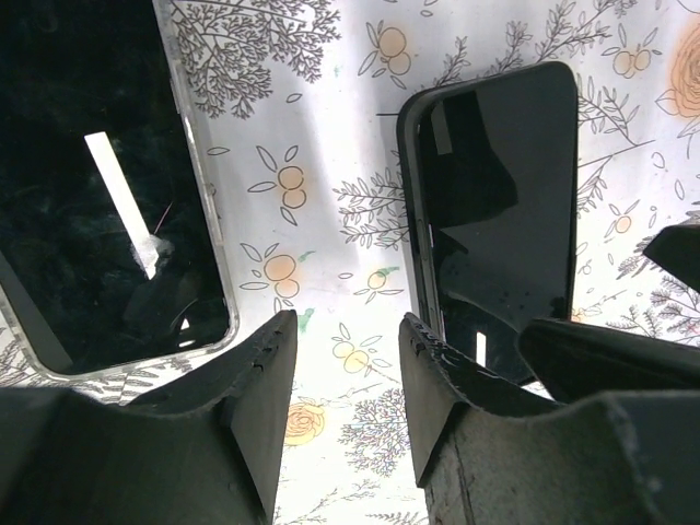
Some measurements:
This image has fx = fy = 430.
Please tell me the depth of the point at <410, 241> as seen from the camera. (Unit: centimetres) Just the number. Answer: 18.4
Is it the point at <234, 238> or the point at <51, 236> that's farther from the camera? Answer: point at <234, 238>
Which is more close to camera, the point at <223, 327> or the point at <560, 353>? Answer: point at <560, 353>
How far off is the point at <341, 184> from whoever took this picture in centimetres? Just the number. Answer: 16.8
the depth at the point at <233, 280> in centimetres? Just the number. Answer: 17.1
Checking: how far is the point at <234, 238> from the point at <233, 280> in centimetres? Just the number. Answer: 1.8
